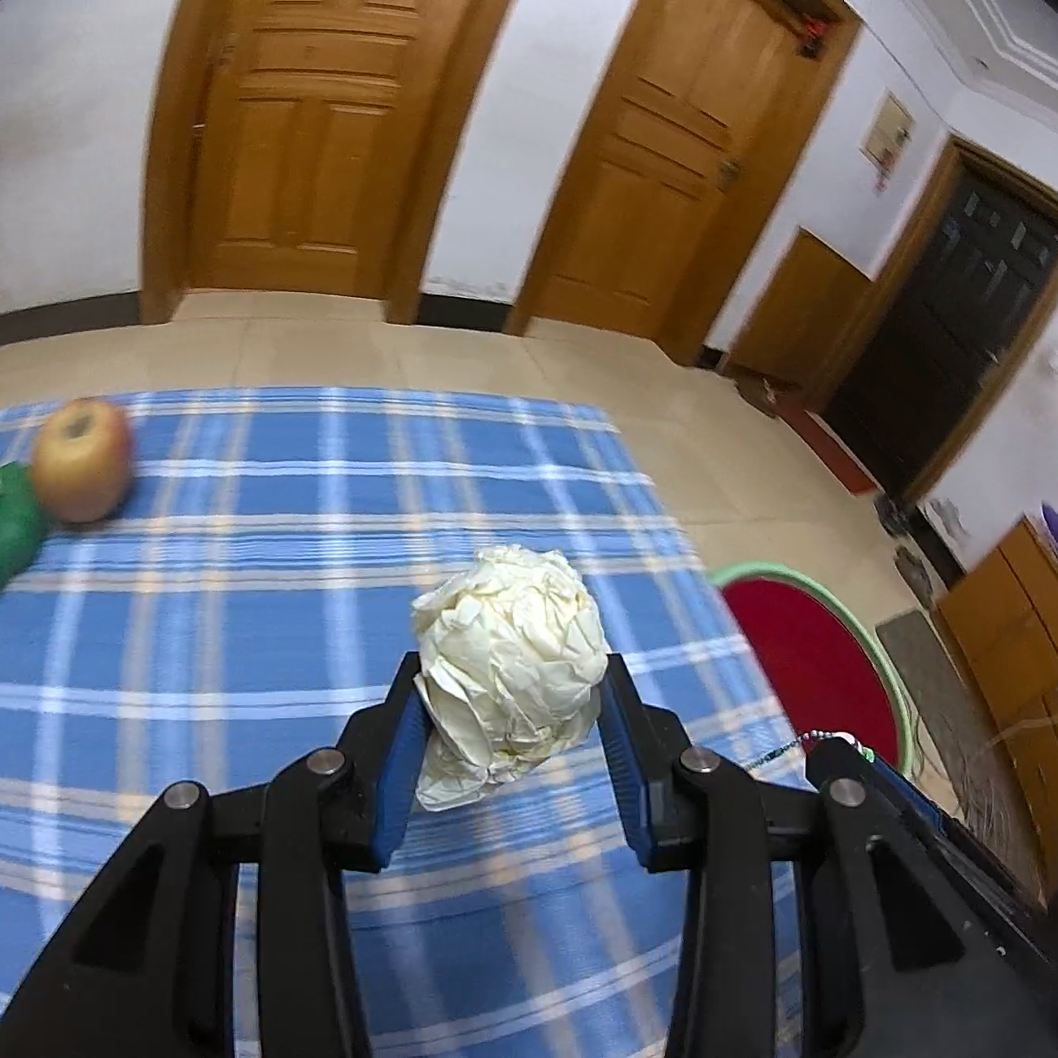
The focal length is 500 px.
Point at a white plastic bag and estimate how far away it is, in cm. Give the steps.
Position in the image: (509, 633)
Edge pixels: (415, 679), (604, 673)
Apparent span = √((604 − 415)² + (679 − 673)²) = 189 px
Actual span ≈ 4.2 cm
Depth = focal length × actual span / apparent span = 500 × 4.2 / 189 = 11.1 cm
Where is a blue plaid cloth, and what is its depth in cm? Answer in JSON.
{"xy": [207, 637], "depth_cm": 19.8}
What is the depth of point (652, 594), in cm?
30.7
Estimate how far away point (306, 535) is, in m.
0.256
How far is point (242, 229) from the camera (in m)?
1.338
